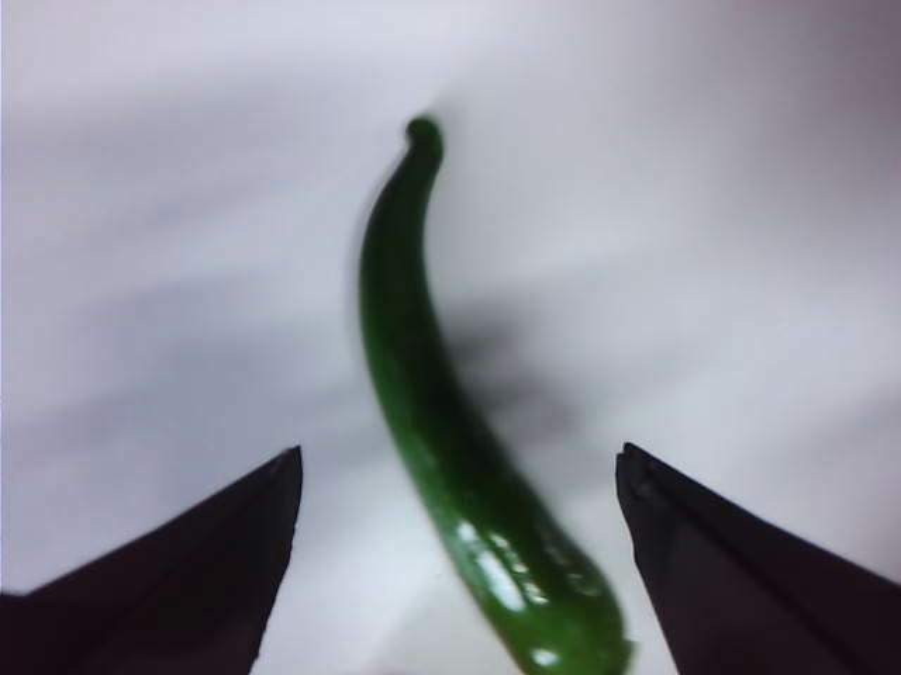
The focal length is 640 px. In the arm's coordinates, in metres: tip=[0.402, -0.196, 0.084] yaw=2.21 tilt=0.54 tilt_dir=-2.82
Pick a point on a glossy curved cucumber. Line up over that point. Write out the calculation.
Glossy curved cucumber: pixel (451, 436)
Going straight down, the gripper lands at: (439, 461)
Error right in the picture: about 0.003 m
Error up in the picture: about 0.006 m
Picture right, in the arm's axes = (cos(yaw), sin(yaw)) = (cos(2.21), sin(2.21)) = (-0.597, 0.803)
Picture up, in the arm's axes = (-sin(yaw), cos(yaw)) = (-0.803, -0.597)
Move = error right * picture right + error up * picture up = 0.003 * (-0.597, 0.803) + 0.006 * (-0.803, -0.597) = (-0.007, -0.001) m
New position = tip + move = (0.402, -0.196) + (-0.007, -0.001) = (0.395, -0.197) m
Distance to move = sqrt((-0.007)^2 + (-0.001)^2) = 0.007 m
Already lined up (within 0.02 m)? 0.007 < 0.02, so yes
